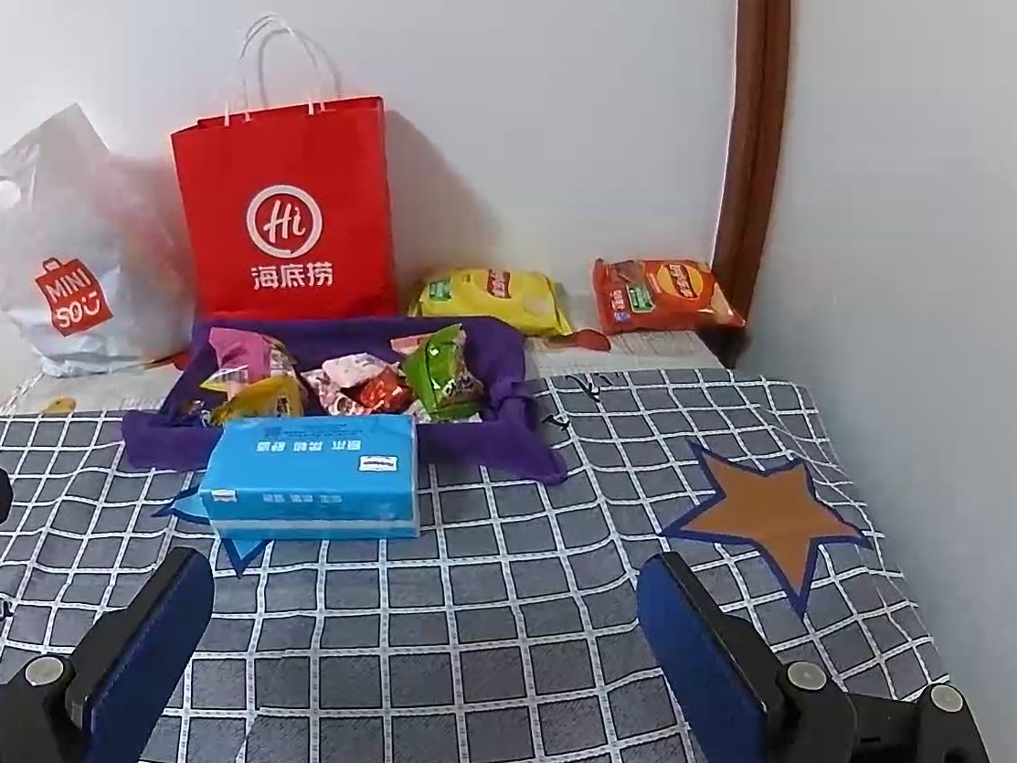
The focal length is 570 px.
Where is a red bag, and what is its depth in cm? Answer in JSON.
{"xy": [285, 193], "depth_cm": 56.0}
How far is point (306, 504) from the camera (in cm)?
38.1
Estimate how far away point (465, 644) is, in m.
0.322
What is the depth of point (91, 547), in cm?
39.1
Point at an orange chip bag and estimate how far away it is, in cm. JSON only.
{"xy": [640, 296], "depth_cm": 66.5}
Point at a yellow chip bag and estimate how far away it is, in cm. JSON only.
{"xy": [518, 296], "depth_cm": 66.5}
